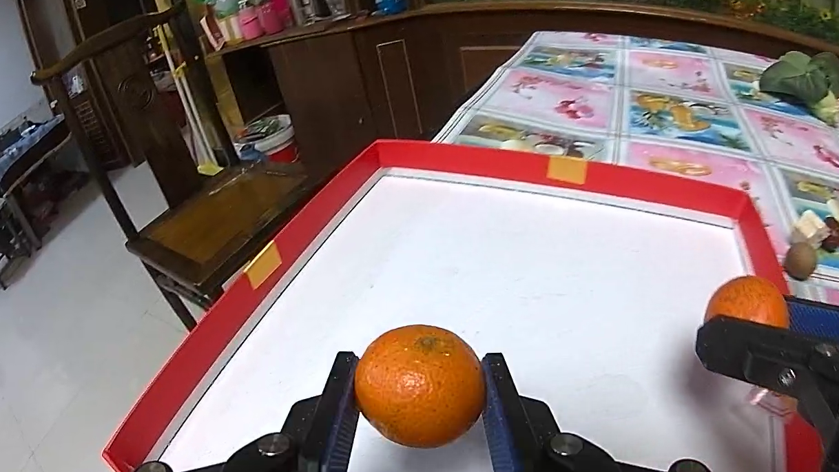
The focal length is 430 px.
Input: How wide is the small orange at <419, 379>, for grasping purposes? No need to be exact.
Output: 0.03 m
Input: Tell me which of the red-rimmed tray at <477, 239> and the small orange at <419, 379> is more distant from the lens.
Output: the red-rimmed tray
